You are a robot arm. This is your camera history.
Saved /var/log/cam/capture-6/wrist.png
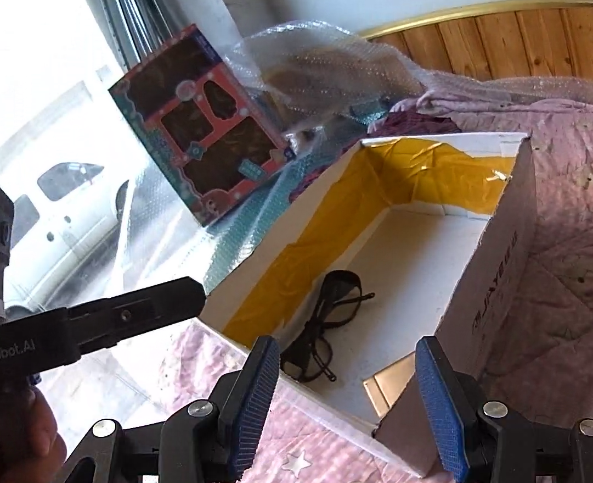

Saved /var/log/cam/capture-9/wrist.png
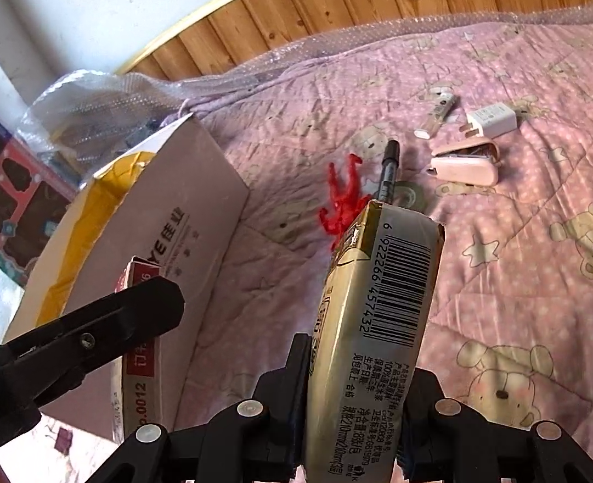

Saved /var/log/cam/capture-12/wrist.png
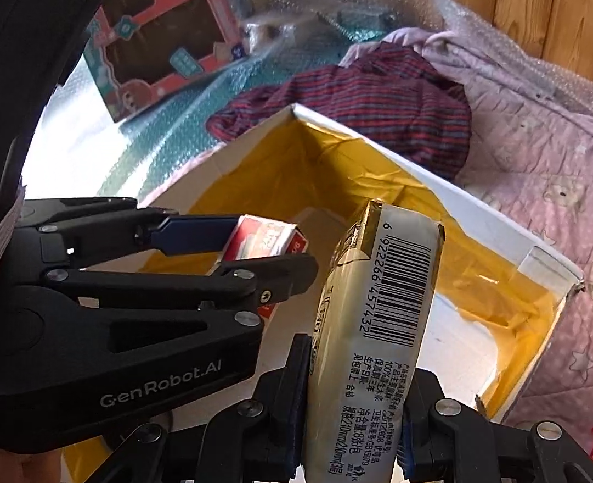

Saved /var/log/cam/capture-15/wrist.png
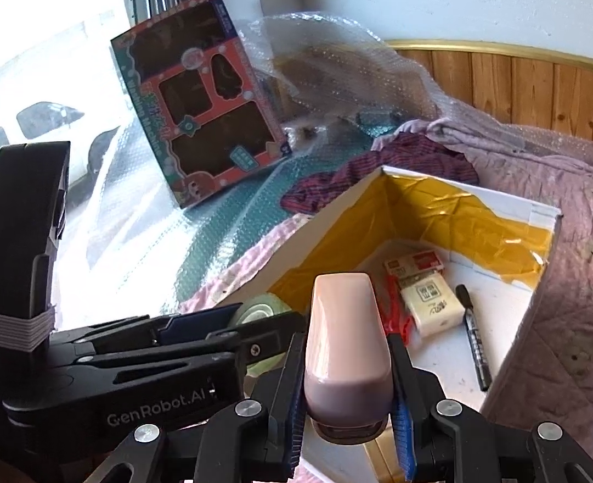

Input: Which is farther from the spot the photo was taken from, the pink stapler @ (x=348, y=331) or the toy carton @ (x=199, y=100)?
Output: The toy carton is farther.
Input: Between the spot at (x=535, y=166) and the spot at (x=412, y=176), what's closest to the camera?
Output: That would be the spot at (x=412, y=176).
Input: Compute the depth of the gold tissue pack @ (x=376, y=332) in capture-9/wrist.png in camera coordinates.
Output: Maybe 76 mm.
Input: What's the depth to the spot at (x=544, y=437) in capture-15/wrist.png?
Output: That's 53 mm.
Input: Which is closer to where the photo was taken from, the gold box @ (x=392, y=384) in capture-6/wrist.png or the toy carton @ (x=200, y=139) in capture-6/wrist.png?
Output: It's the gold box.
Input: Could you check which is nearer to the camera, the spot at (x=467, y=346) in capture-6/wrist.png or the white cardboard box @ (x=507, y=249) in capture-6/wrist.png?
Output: The spot at (x=467, y=346) in capture-6/wrist.png is in front.
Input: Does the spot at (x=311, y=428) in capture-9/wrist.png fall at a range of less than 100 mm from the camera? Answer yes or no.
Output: Yes
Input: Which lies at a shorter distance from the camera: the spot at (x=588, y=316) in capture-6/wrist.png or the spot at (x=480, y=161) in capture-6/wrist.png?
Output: Should be the spot at (x=588, y=316) in capture-6/wrist.png.
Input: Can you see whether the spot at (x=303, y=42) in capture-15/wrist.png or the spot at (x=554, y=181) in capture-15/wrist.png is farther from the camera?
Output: The farther one is the spot at (x=303, y=42) in capture-15/wrist.png.
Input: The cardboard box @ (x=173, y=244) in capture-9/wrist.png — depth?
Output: That's 286 mm.
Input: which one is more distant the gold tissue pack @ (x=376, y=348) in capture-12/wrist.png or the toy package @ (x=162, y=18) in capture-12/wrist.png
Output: It would be the toy package.
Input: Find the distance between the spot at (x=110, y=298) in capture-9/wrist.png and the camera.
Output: Close to 96 mm.
